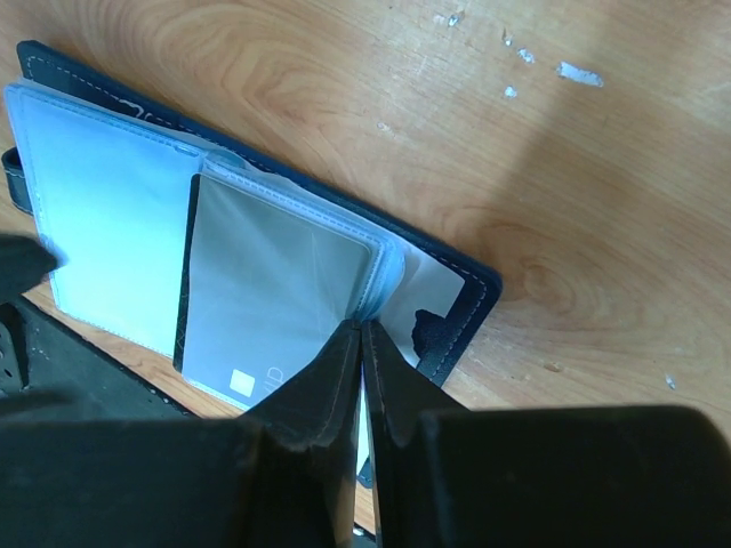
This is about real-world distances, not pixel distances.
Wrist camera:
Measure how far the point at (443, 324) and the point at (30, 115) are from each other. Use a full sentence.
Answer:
Measured in 3D, the distance from the point at (443, 324) to the point at (30, 115) is 136 mm.
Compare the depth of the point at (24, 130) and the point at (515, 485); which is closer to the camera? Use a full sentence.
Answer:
Of the two, the point at (24, 130) and the point at (515, 485), the one nearest the camera is the point at (515, 485).
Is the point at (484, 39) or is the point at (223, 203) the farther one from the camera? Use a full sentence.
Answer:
Between the point at (484, 39) and the point at (223, 203), the object deeper in the scene is the point at (223, 203).
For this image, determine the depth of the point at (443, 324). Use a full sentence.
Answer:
The estimated depth of the point at (443, 324) from the camera is 133 mm.
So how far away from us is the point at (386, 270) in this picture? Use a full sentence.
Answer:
From the viewpoint of this photo, the point at (386, 270) is 131 mm away.
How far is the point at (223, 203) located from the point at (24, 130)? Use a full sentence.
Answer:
The direct distance between the point at (223, 203) and the point at (24, 130) works out to 69 mm.
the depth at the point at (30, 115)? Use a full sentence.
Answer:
The z-distance from the camera to the point at (30, 115) is 145 mm.
